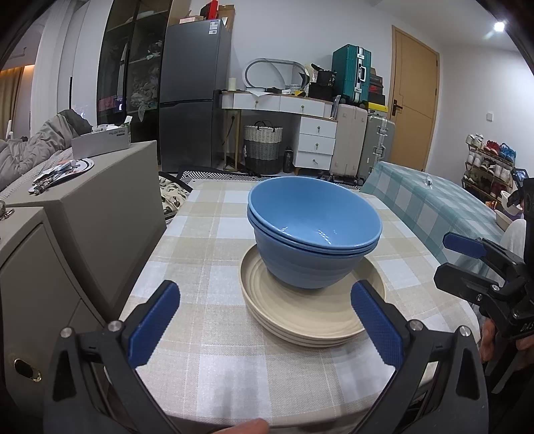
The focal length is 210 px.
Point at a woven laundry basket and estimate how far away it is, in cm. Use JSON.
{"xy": [262, 141], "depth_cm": 166.4}
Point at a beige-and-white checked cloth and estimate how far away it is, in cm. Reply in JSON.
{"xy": [216, 368], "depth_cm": 17.1}
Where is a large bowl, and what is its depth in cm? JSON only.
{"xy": [303, 268], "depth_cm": 19.7}
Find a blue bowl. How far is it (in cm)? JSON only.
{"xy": [310, 211], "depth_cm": 30.6}
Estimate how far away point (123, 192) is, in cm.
38.9
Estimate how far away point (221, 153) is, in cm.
190.4
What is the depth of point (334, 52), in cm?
153.0
